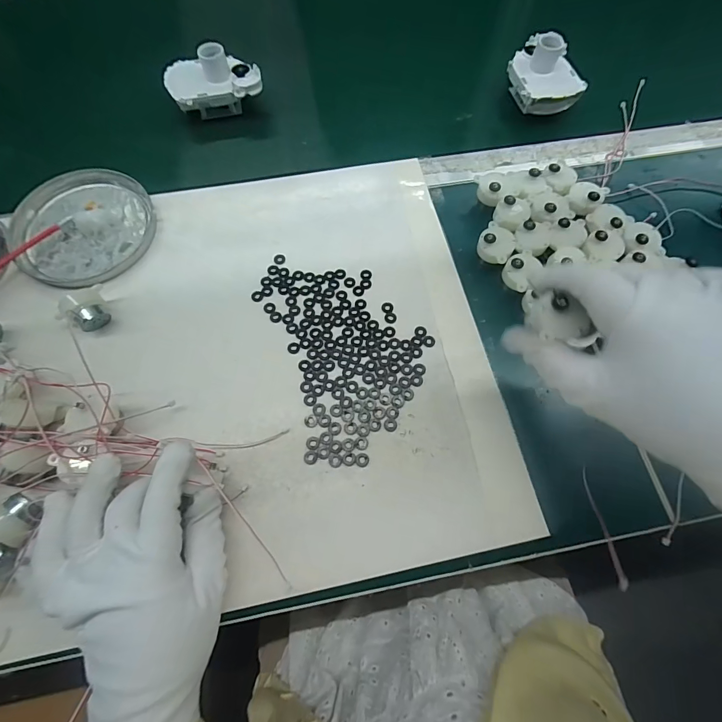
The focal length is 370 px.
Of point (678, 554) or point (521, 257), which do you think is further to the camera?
point (678, 554)

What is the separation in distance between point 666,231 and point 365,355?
32.1cm

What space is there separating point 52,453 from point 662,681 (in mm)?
1380

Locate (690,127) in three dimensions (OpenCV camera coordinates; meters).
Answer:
(0.376, -0.267, 0.426)

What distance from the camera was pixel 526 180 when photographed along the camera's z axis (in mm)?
363

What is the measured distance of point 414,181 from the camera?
390mm

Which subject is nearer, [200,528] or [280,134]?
[200,528]

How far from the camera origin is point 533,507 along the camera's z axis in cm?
27.9

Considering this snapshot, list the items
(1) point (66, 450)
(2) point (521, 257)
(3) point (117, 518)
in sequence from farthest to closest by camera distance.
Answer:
(2) point (521, 257) > (1) point (66, 450) > (3) point (117, 518)

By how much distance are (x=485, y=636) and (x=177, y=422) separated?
306mm

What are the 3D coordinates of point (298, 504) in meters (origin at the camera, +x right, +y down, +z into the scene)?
(-0.047, 0.106, 0.277)

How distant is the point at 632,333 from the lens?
183 mm

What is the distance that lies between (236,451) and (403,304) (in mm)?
190

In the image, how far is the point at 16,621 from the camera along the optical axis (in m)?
0.248

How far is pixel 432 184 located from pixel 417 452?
0.920 feet

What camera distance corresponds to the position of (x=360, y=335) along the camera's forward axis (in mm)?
329

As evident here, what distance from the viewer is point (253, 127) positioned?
43.7 centimetres

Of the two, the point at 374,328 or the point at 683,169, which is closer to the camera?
the point at 374,328

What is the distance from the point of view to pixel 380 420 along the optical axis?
302mm

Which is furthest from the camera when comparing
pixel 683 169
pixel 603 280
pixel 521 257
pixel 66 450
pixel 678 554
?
pixel 678 554

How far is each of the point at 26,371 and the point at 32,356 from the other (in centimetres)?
2.4

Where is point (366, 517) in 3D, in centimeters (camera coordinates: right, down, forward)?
(0.4, 11.6, 27.8)

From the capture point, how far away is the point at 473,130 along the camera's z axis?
0.442 m
